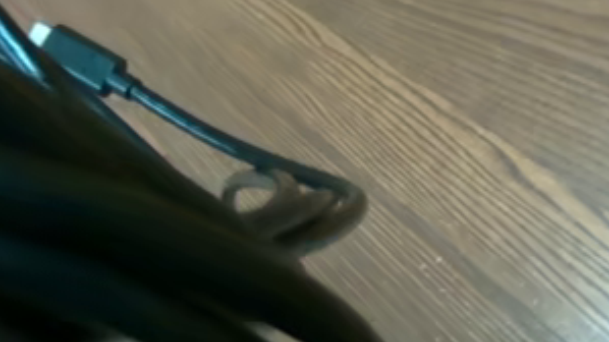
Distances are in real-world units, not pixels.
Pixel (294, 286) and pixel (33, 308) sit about 3.0 centimeters from each other.
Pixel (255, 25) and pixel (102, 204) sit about 51.0 centimeters from each other.
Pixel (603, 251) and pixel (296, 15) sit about 31.1 centimeters from each other.
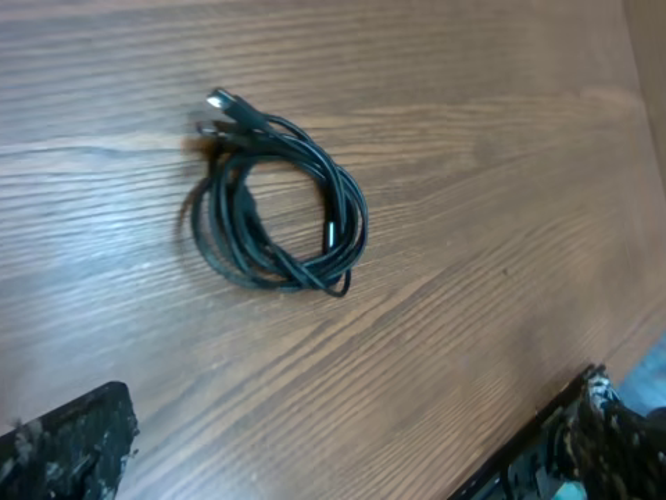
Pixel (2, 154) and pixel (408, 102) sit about 33.0 centimeters from each other.
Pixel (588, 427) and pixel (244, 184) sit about 27.1 centimeters from each other.
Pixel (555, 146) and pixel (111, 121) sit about 54.1 centimeters from each other.
